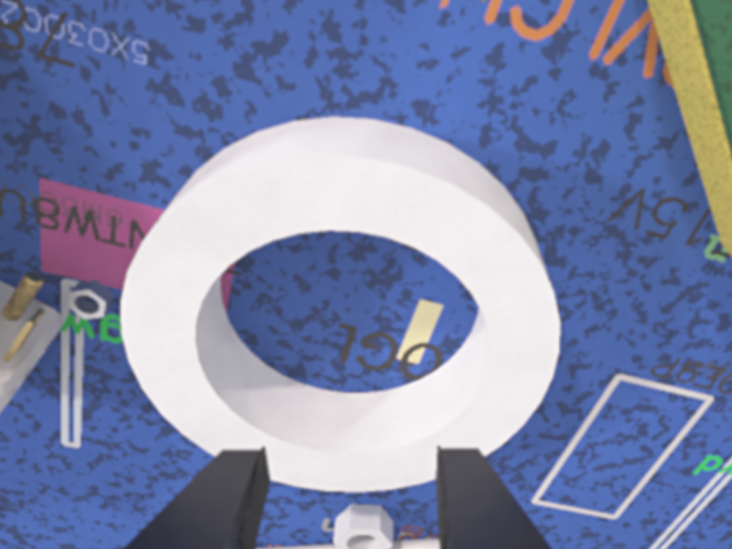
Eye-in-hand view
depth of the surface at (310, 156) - 12.6 cm
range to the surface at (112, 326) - 18.7 cm
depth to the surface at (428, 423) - 17.5 cm
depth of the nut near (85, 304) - 18.0 cm
